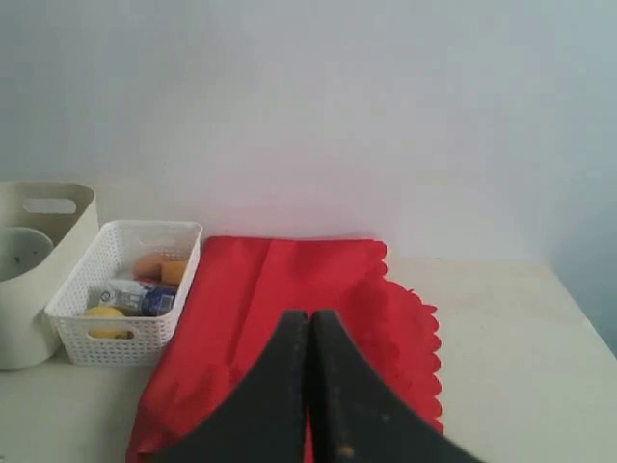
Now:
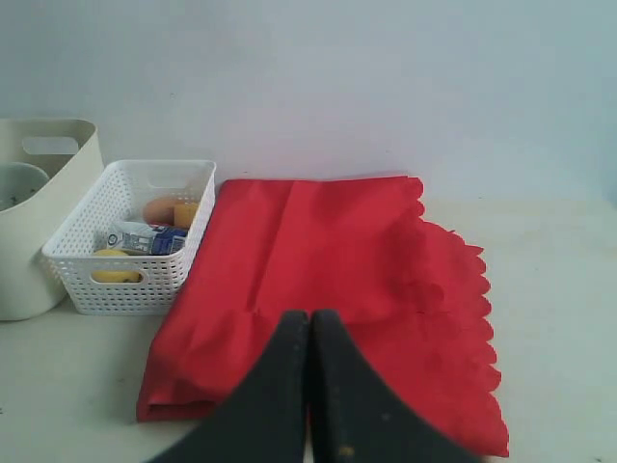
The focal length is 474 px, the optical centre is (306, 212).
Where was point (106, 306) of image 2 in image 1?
[98, 358]
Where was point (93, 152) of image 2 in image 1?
[91, 215]
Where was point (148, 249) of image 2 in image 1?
[139, 306]
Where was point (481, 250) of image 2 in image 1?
[435, 309]
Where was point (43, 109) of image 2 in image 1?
[45, 171]
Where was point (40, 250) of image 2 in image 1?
[42, 310]
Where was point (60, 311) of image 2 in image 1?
[55, 361]
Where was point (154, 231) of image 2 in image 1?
[145, 290]
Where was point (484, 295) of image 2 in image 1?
[435, 352]
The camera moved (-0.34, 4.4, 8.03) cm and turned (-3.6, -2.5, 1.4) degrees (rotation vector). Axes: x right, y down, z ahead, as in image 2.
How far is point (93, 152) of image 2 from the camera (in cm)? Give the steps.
Match in image 1: (91, 215)
Lens distortion: small
Corrected for the turn = (91, 215) rotated by (3.6, 2.5, -1.4) degrees = (115, 190)
Disparity in y = 190 − 152 = 38 px
Pixels from centre = 190 − 212 = -22 px
Depth = (focal length × move down − pixels from centre × move ahead) ÷ disparity = (474 × 4.4 − (-22) × 8.03) ÷ 38 = (2085.6 − (-176.66)) ÷ 38 = 2262.26 ÷ 38 = 59.5 cm
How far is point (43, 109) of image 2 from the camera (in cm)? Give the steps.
Match in image 1: (45, 171)
Lens distortion: small
Corrected for the turn = (45, 171) rotated by (3.6, 2.5, -1.4) degrees = (68, 148)
Disparity in y = 148 − 109 = 39 px
Pixels from centre = 148 − 212 = -64 px
Depth = (focal length × move down − pixels from centre × move ahead) ÷ disparity = (474 × 4.4 − (-64) × 8.03) ÷ 39 = (2085.6 − (-513.92)) ÷ 39 = 2599.52 ÷ 39 = 66.7 cm
